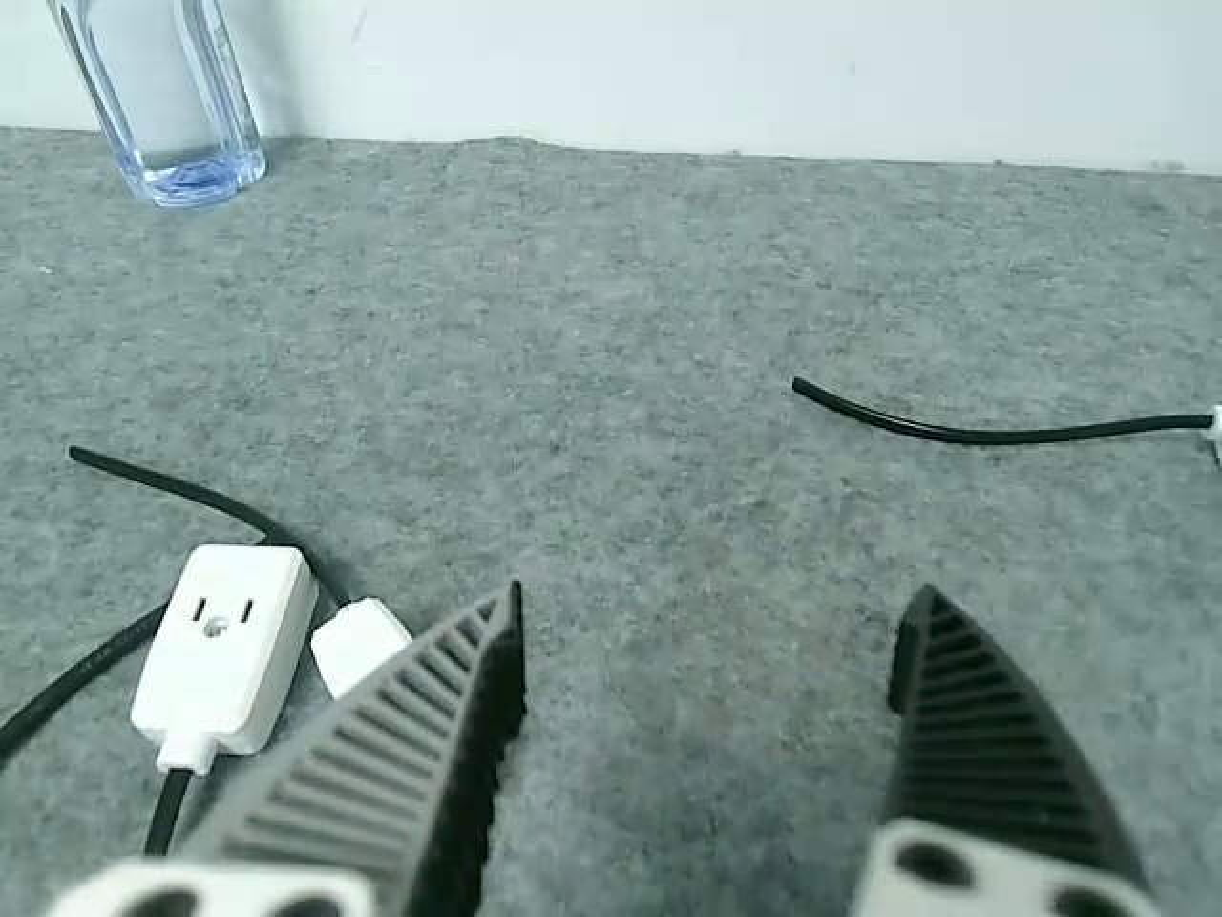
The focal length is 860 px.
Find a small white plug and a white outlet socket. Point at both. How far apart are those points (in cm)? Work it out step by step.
Small white plug: pixel (358, 640), depth ≈ 19.9 cm
White outlet socket: pixel (226, 640), depth ≈ 21.0 cm
Gap across the image ≈ 3.5 cm
Depth gap = 21.0 − 19.9 = 1.1 cm
Total distance = √(gap across the image² + depth gap²) = √(3.5² + 1.1²) = 3.7 cm
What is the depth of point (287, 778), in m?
0.086
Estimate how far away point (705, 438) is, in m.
0.284
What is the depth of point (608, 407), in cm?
29.4
